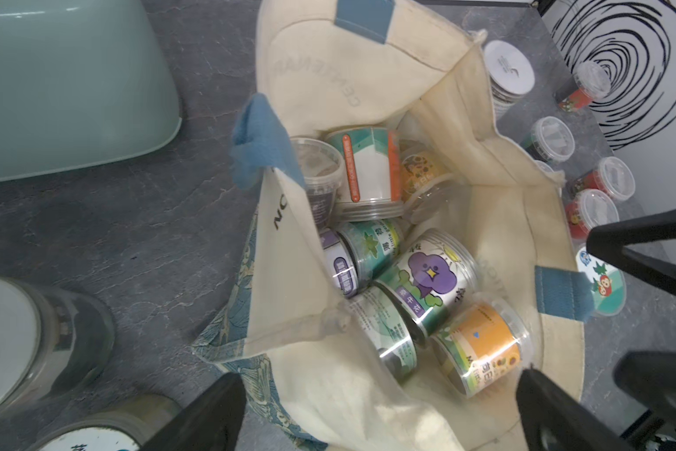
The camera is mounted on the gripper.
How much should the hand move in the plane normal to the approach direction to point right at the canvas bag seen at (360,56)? 1.5 cm to the left / 8.9 cm up.
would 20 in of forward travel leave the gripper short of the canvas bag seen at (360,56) No.
